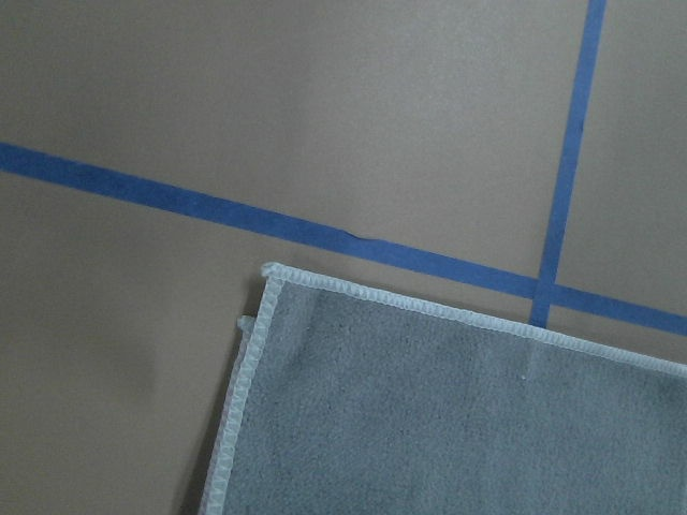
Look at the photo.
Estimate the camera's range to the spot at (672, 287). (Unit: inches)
~10.3 in.

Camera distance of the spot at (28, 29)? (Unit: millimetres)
~181 mm.

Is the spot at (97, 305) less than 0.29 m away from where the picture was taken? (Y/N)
Y.

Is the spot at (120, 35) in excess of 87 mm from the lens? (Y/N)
Y.

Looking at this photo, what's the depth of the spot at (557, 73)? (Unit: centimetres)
~24.0 cm.

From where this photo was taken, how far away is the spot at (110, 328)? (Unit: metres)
~0.190 m.

